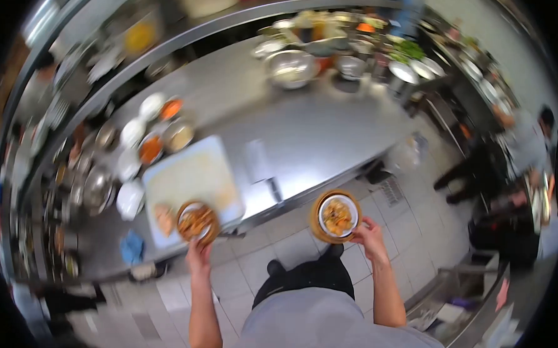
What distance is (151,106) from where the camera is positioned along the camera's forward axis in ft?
2.440

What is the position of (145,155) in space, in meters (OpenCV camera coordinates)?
(-0.558, -0.075, 0.662)

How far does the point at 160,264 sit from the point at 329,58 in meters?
1.588

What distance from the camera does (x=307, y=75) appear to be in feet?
2.557

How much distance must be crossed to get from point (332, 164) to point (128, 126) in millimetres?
972

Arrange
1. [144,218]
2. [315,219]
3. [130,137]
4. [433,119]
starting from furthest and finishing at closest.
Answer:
[433,119] > [130,137] > [144,218] > [315,219]

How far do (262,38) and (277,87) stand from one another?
1.368 ft

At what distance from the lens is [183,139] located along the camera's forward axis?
0.687m

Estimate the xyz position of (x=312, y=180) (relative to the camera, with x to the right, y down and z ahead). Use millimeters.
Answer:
(122, 22, 687)

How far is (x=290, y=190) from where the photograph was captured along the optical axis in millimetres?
659

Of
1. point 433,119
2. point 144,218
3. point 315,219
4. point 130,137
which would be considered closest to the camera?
point 315,219

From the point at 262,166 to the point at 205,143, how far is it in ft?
0.818

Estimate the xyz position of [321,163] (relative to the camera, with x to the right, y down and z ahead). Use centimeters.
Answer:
(16.7, -4.2, 73.7)

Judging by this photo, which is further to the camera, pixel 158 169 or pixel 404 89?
pixel 404 89

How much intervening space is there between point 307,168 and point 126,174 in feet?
2.506

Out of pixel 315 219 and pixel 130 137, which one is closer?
pixel 315 219

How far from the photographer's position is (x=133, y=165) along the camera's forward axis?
65.0 cm

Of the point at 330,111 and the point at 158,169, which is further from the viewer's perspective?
the point at 330,111

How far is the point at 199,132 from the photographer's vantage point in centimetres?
71.3

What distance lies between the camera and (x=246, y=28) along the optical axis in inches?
60.90

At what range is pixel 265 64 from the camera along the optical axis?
792 millimetres

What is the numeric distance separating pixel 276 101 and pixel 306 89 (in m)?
0.153

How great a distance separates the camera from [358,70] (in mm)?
790
